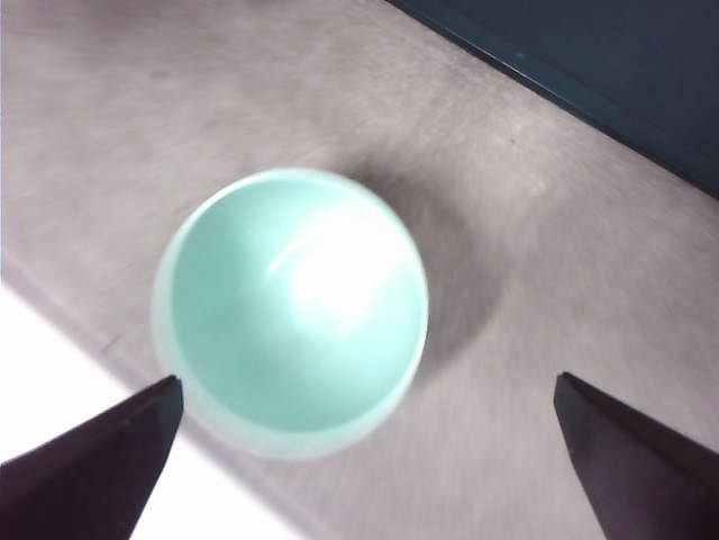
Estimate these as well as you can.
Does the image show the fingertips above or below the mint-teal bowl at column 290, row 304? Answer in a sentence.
The fingertips appear below the mint-teal bowl at column 290, row 304 in the image.
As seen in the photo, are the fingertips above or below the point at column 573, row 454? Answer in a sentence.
In the photo, the fingertips are above the point at column 573, row 454.
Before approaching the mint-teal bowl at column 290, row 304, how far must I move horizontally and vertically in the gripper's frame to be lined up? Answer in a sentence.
In gripper coordinates, pointing the fingers straight at the mint-teal bowl at column 290, row 304 calls for a shift of 41 mm left and 40 mm down.
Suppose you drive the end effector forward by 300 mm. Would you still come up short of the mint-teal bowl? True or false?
False.
